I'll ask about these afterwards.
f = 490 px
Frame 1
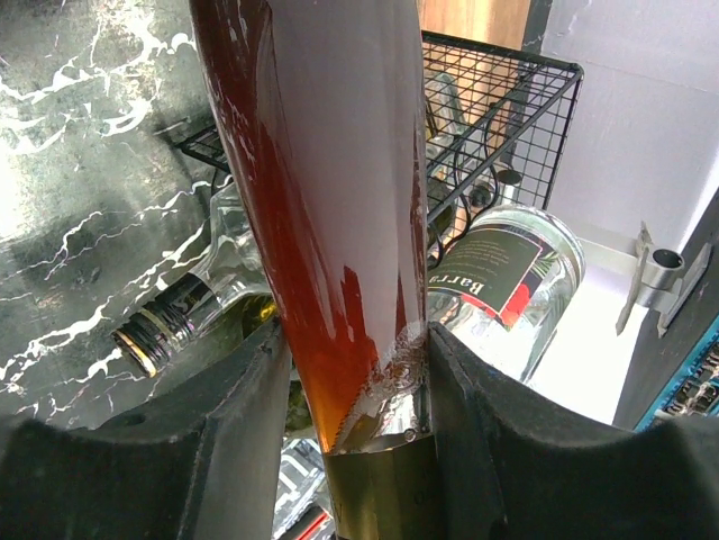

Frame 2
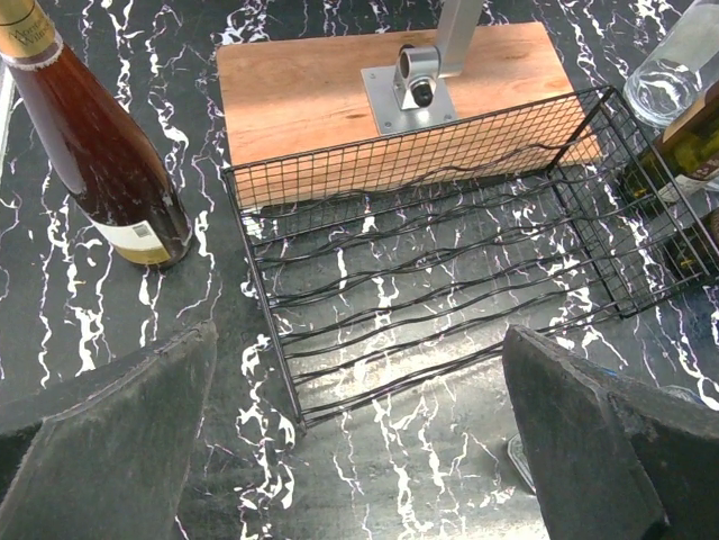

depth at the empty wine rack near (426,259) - 52.7 cm
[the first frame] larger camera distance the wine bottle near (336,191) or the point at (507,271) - the point at (507,271)
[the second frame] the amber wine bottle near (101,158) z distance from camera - 33.3 cm
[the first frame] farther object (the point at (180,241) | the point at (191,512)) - the point at (180,241)
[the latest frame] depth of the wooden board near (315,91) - 57.9 cm
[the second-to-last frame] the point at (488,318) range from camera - 27.8 cm
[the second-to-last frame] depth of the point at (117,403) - 31.0 cm
